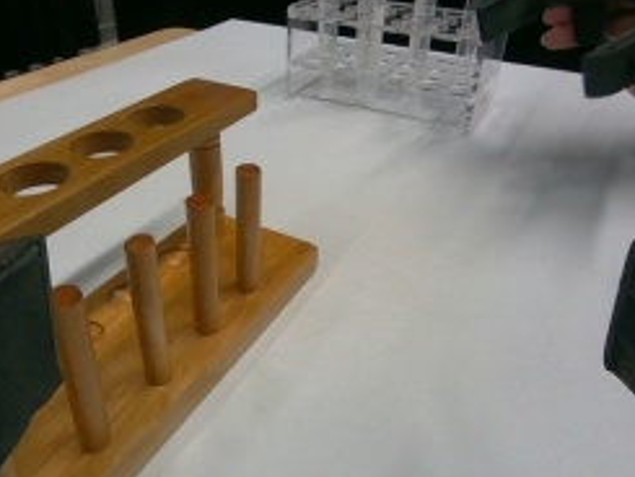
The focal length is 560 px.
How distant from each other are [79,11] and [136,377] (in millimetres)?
2674

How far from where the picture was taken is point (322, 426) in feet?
0.660

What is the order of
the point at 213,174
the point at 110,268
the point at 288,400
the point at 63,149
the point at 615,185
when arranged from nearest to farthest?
the point at 63,149, the point at 288,400, the point at 213,174, the point at 110,268, the point at 615,185

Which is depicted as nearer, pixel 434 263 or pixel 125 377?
pixel 125 377

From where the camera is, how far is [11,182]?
172 mm

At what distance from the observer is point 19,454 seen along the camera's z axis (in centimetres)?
16.6

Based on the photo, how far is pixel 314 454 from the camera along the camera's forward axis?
19.2 cm

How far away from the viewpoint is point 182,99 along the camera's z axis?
0.750 feet

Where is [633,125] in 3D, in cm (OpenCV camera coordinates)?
(24.2, -8.7, 44.9)

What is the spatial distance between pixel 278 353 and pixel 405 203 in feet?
0.472

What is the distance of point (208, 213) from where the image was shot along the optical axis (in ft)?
0.611

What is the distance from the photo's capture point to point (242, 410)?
20.5 cm

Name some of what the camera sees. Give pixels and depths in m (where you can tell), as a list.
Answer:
- tube rack (390, 55)
- wooden rack (149, 312): 0.174 m

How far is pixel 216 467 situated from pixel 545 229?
22.3 cm

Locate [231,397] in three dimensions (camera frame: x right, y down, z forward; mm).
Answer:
(-32, 60, 209)

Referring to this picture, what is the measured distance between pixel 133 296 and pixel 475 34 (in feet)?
1.032

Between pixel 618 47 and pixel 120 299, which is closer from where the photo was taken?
pixel 120 299

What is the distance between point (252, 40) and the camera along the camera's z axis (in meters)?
0.620
